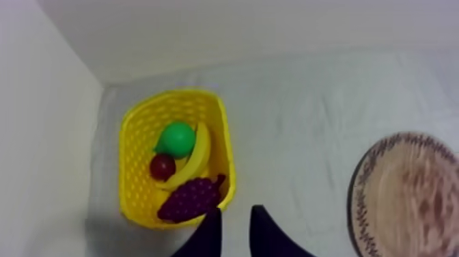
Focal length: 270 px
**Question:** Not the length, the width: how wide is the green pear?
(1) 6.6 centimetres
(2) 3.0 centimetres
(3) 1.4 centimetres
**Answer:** (1)

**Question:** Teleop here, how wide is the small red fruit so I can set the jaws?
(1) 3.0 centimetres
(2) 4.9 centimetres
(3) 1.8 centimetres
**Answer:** (2)

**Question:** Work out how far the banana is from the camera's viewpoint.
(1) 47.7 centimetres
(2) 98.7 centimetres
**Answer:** (1)

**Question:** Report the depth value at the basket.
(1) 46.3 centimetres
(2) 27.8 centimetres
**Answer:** (1)

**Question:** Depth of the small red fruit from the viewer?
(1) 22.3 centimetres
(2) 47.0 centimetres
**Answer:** (2)

